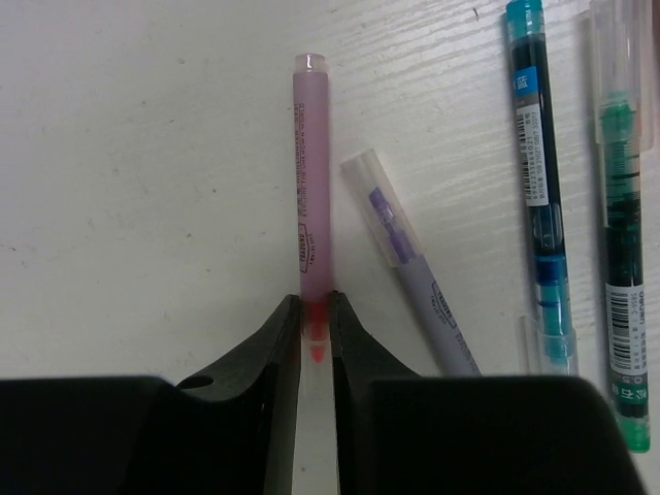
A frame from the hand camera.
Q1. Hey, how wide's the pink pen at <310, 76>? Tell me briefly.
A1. I'd say 0.4 inches.

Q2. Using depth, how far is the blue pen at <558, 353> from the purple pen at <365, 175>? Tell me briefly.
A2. Estimated: 3.4 inches.

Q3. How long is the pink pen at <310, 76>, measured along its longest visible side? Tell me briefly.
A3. around 4.3 inches

